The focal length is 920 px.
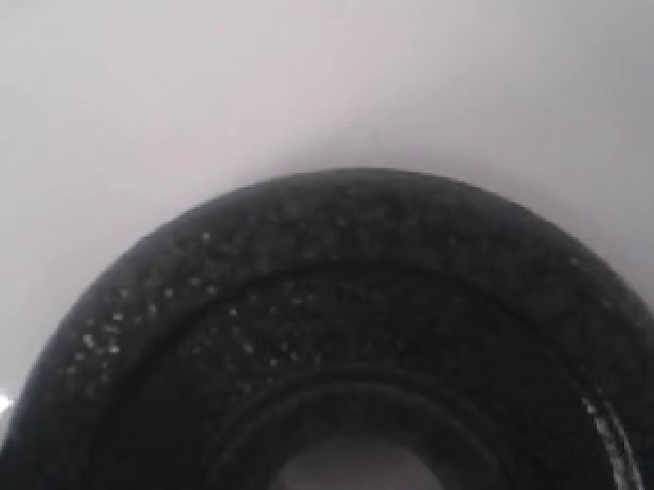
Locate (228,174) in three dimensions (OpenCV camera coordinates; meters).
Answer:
(-0.014, -0.010, 0.134)

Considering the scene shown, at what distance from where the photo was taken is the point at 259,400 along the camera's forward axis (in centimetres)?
11.5

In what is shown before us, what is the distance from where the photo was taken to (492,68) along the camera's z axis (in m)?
0.134

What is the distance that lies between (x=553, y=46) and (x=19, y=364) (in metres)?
0.090

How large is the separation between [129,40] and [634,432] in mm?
88

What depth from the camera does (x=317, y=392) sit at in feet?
0.379

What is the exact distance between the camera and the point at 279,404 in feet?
0.379

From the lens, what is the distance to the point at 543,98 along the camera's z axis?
13.3 centimetres

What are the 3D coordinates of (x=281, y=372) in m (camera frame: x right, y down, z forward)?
(-0.006, 0.016, 0.115)

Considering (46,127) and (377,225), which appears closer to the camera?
(377,225)

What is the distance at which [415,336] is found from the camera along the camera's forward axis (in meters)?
0.114

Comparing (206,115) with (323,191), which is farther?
(206,115)

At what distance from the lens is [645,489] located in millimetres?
111

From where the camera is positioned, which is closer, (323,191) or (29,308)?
(323,191)

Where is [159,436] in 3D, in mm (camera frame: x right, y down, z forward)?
(-21, 24, 115)

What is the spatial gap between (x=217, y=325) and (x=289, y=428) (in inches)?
0.62

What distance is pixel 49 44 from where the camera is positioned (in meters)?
0.137

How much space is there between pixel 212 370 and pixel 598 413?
0.048 m

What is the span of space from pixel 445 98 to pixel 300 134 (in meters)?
0.022

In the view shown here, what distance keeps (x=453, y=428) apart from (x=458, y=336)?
0.011 metres

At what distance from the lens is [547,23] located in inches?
5.25
